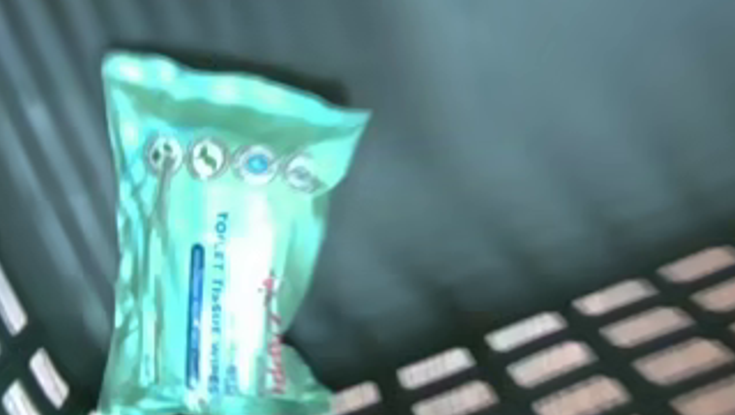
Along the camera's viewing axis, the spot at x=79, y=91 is 25.8 cm out.
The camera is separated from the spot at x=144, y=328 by 25.2 cm.
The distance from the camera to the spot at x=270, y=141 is 24.1 cm.
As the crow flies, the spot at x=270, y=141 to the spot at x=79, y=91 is 7.1 cm.
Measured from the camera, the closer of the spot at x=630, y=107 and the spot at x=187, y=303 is the spot at x=187, y=303.
